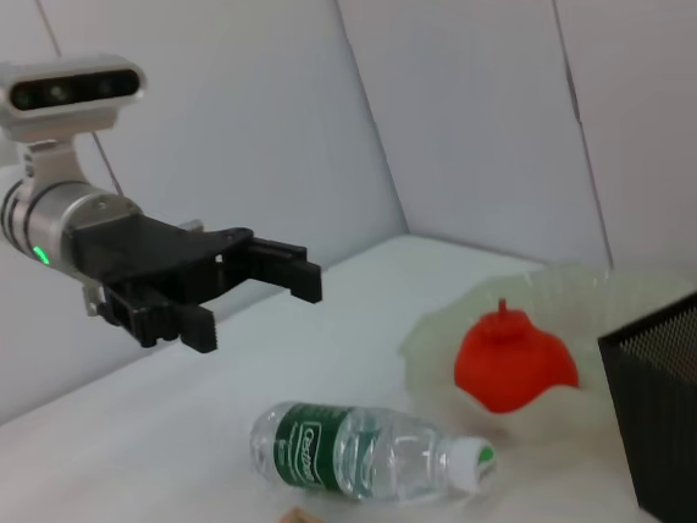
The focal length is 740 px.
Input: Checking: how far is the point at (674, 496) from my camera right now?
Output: About 37.7 cm
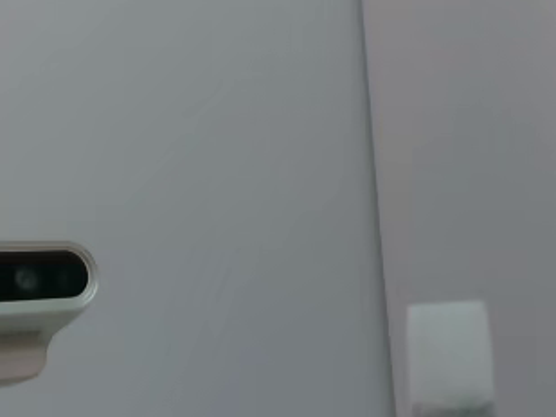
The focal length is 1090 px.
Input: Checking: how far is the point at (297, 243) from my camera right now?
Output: About 92.9 cm
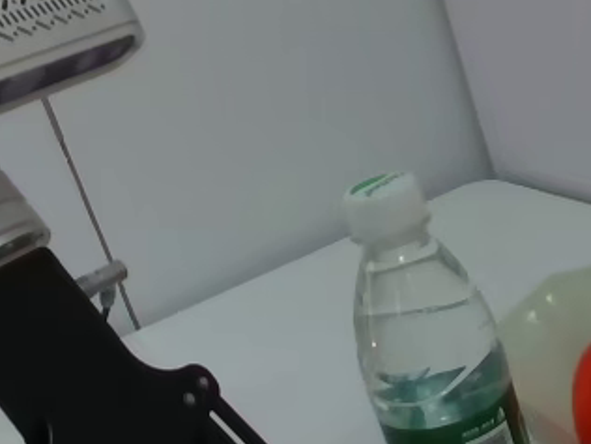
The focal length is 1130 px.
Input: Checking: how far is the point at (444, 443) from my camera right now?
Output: About 45.6 cm
